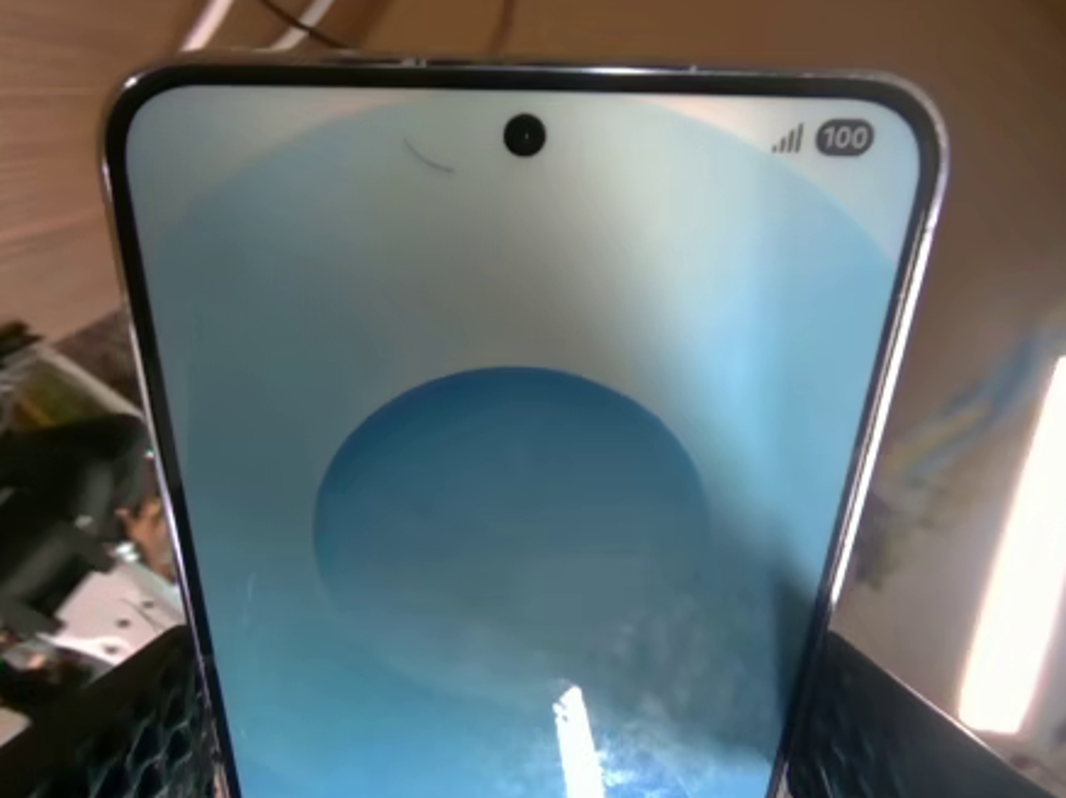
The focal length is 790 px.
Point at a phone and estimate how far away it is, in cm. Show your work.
Position in the image: (522, 288)
Edges: (156, 442), (874, 442)
Size in the image = 874 - 156 = 718 px
Real size ≈ 7.1 cm
Distance from the camera = focal length · real size / size in the image = 790 · 7.1 / 718 = 7.8 cm
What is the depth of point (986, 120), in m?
0.794
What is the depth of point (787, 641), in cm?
8.7
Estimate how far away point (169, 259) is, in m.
0.071
